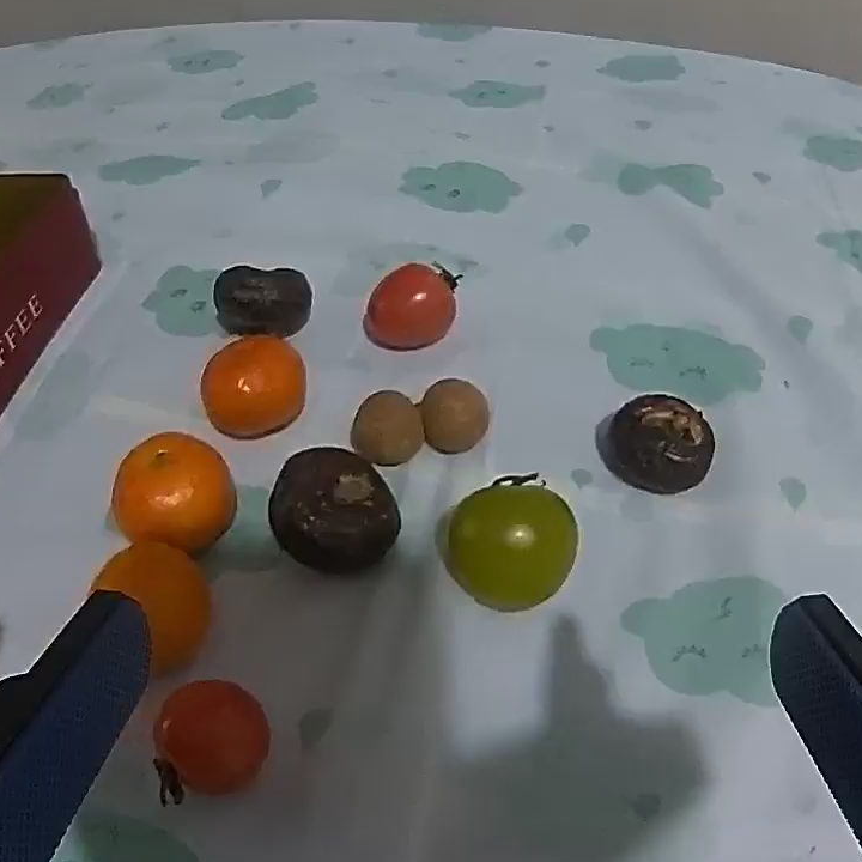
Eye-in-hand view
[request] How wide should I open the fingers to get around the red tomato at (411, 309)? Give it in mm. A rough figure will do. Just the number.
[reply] 34
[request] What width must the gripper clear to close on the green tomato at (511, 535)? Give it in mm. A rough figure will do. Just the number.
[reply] 38
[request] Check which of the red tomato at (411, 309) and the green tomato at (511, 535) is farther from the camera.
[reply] red tomato
